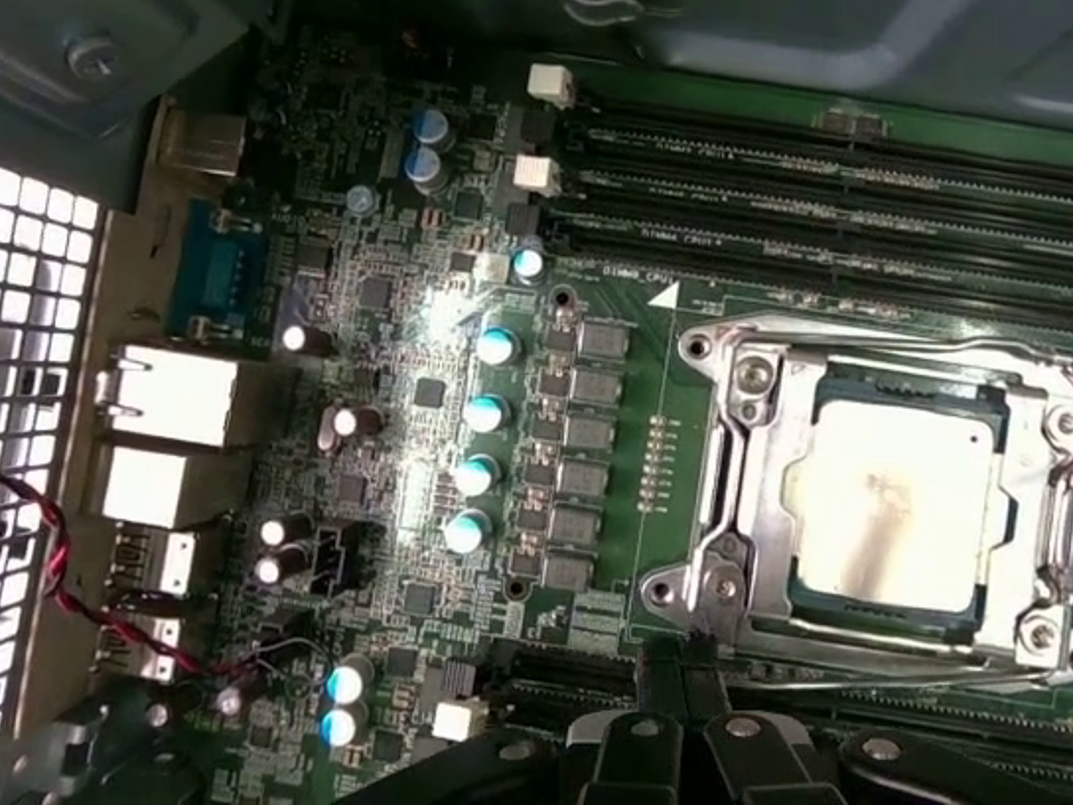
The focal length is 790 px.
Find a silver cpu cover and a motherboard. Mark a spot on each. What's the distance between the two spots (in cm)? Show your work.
Silver cpu cover: pixel (888, 529), depth: about 16.8 cm
Motherboard: pixel (547, 287), depth: about 18.0 cm
Difference in the image plane: about 9.1 cm
Depth difference = 18.0 - 16.8 = 1.2 cm
Total distance = sqrt(difference in the image plane^2 + depth difference^2) = sqrt(9.1^2 + 1.2^2) = 9.2 cm
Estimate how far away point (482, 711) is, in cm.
15.9
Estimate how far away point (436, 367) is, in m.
0.179
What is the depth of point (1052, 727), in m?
0.170
